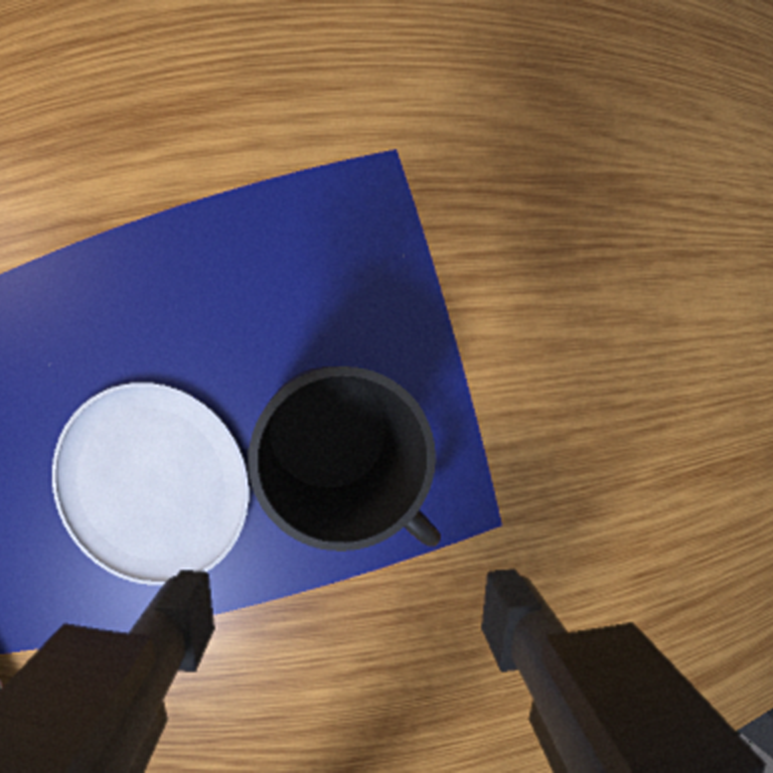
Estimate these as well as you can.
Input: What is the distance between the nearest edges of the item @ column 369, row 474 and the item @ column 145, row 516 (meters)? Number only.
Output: 0.016
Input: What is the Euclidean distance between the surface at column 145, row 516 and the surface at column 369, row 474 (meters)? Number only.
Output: 0.153
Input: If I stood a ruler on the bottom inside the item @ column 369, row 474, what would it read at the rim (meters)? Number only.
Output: 0.107
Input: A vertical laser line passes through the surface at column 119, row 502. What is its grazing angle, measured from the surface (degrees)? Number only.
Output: 90
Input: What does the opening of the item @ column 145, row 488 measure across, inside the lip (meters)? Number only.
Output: 0.133
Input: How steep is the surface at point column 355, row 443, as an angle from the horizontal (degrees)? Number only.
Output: 0
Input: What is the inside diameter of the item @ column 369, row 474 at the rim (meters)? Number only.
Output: 0.076
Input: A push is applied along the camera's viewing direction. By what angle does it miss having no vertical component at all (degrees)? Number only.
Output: 80
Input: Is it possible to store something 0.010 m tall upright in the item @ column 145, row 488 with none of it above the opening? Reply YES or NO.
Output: NO
